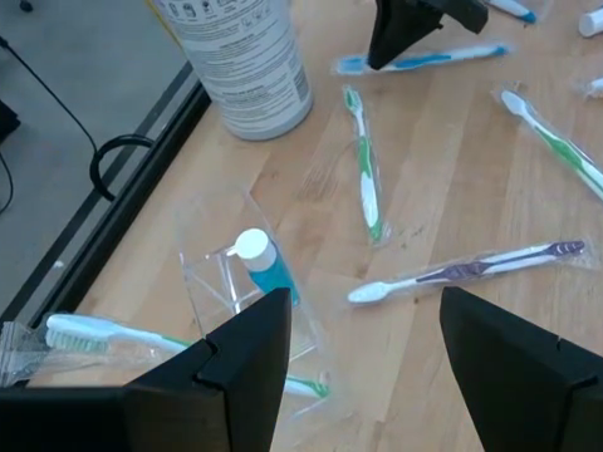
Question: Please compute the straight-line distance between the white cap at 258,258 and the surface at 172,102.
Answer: 185.4 cm.

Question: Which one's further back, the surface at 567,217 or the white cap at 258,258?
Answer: The surface at 567,217.

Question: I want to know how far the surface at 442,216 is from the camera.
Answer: 34.5 cm.

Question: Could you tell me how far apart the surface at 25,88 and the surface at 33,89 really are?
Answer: 5.5 cm.

